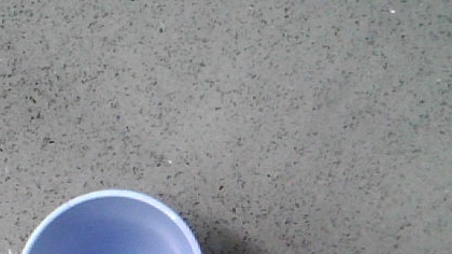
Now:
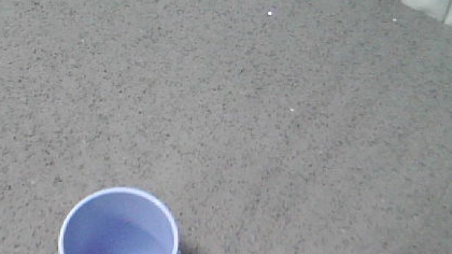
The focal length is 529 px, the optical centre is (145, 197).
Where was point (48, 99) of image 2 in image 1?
[33, 19]
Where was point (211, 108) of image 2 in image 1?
[267, 17]
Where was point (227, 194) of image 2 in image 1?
[290, 153]
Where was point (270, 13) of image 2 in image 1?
out of view
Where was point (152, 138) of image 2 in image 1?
[179, 70]
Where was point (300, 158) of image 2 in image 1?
[406, 91]
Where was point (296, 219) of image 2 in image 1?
[397, 189]
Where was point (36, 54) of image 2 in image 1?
out of view
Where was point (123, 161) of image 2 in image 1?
[138, 109]
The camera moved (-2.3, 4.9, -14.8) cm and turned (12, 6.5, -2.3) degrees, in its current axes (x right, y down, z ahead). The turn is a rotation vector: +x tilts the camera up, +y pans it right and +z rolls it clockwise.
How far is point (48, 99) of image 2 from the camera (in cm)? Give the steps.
In image 1: (33, 19)
Lens distortion: small
With the camera's turn undone = (33, 19) rotated by (-12, -6.5, 2.3) degrees = (-20, 127)
Disparity in x = -20 − 48 = -68 px
Pixels from centre = -20 − 145 = -165 px
Depth = (focal length × move right − pixels from centre × move ahead) ÷ disparity = (529 × (-2.3) − (-165) × (-14.8)) ÷ (-68) = (-1216.7 − 2442) ÷ (-68) = -3658.7 ÷ (-68) = 53.8 cm
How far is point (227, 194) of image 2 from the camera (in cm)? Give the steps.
In image 1: (290, 153)
Lens distortion: small
With the camera's turn undone = (290, 153) rotated by (-12, -6.5, 2.3) degrees = (227, 269)
Disparity in y = 269 − 194 = 75 px
Pixels from centre = 269 − 197 = 72 px
Depth = (focal length × move down − pixels from centre × move ahead) ÷ disparity = (529 × 4.9 − 72 × (-14.8)) ÷ 75 = (2592.1 − (-1065.6)) ÷ 75 = 3657.7 ÷ 75 = 48.8 cm
